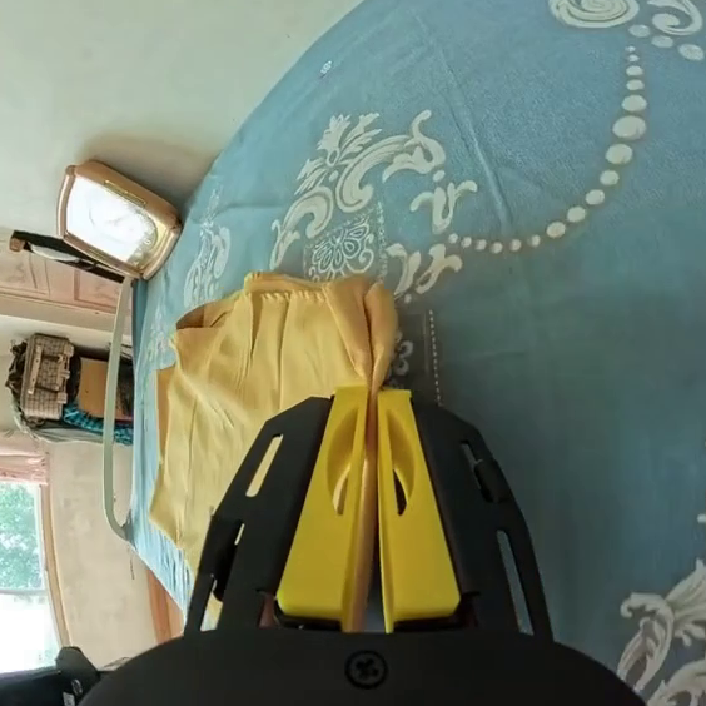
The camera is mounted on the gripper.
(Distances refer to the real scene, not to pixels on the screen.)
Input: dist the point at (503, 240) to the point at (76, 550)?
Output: about 346.2 cm
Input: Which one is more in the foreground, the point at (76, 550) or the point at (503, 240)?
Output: the point at (503, 240)
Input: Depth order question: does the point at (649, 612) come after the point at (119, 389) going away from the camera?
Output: no
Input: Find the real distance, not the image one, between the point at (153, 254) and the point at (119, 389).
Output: about 167.0 cm
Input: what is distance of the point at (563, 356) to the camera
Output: about 15.7 cm
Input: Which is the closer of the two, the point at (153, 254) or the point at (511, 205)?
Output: the point at (511, 205)
